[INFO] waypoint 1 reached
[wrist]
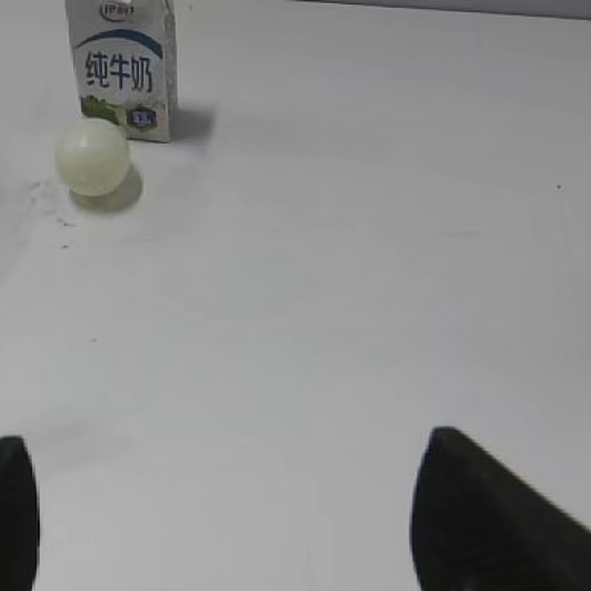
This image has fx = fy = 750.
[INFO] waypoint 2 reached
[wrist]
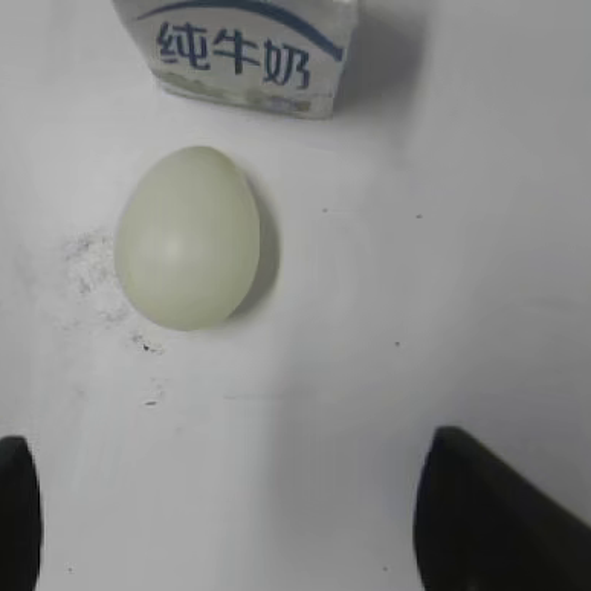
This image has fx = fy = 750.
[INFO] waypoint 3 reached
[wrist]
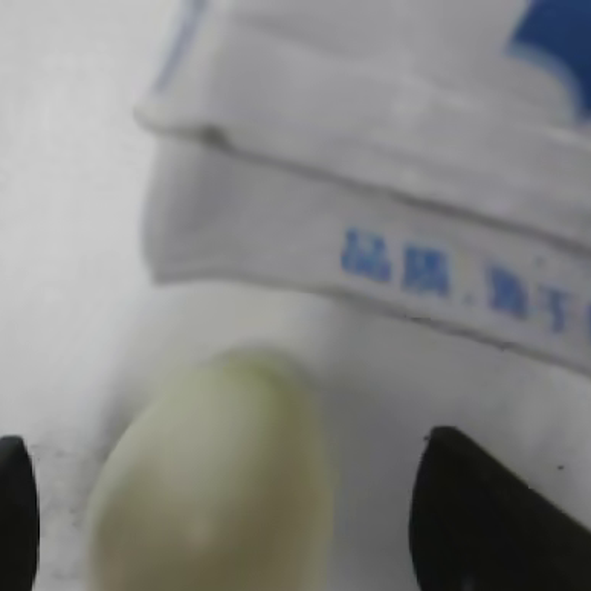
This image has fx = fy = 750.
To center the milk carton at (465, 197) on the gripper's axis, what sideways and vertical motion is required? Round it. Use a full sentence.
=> The horizontal and vertical correction to target the milk carton at (465, 197) is 4 cm right and 4 cm up.
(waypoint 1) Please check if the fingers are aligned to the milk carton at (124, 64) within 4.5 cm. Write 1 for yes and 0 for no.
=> 0
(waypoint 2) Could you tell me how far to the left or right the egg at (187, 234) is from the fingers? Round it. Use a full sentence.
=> The side-to-side move that centers the gripper on the egg at (187, 234) is 1 cm left.
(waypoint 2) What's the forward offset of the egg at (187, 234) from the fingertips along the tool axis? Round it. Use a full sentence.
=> Looking down the gripper's axis, the fingertips are behind the egg at (187, 234) by 11 cm.
